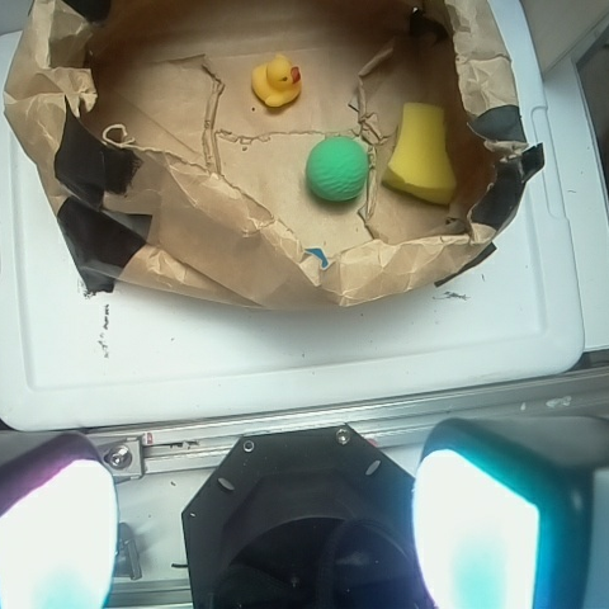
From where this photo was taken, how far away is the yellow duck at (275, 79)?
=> 0.273 meters.
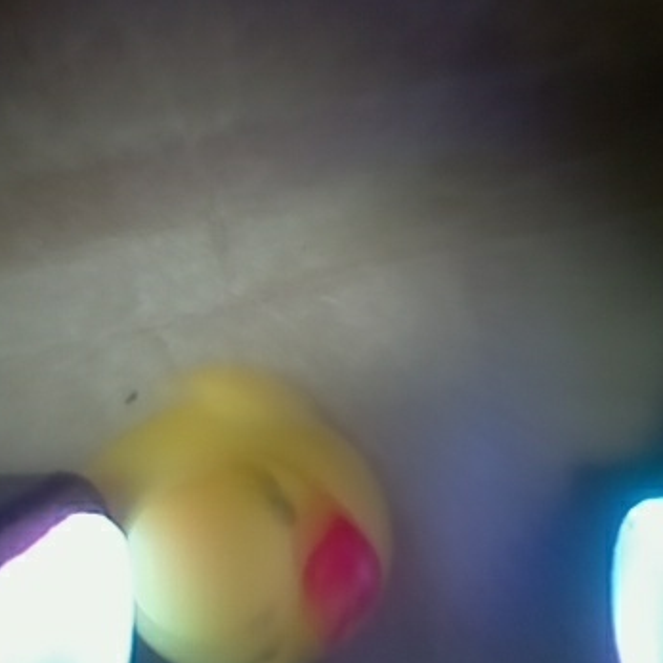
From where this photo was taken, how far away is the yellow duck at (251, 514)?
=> 0.078 meters.
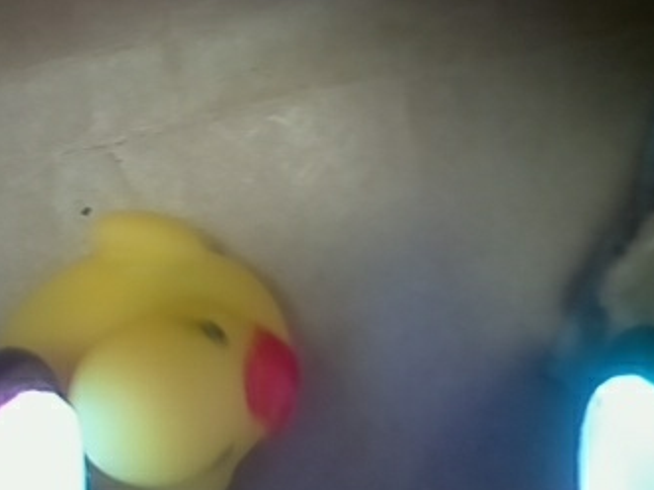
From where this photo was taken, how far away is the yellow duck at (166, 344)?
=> 0.079 meters.
